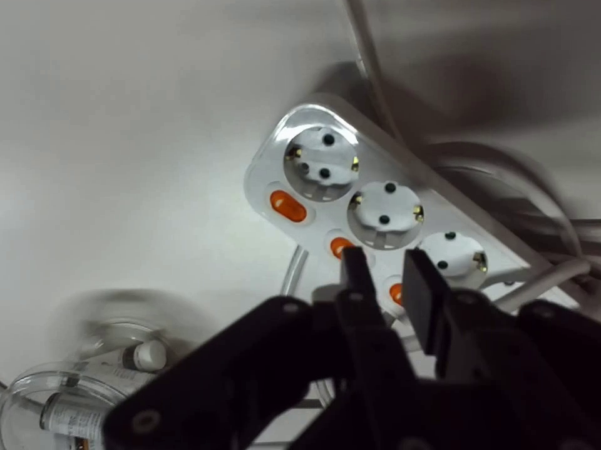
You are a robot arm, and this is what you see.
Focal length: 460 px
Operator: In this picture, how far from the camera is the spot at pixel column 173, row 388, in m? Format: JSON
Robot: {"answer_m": 0.090}
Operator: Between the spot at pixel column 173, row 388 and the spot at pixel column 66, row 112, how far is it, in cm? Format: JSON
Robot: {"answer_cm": 26.6}
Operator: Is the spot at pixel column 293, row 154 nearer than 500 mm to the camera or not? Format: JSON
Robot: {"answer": true}
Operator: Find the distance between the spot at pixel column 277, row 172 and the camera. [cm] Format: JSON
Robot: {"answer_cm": 24.8}
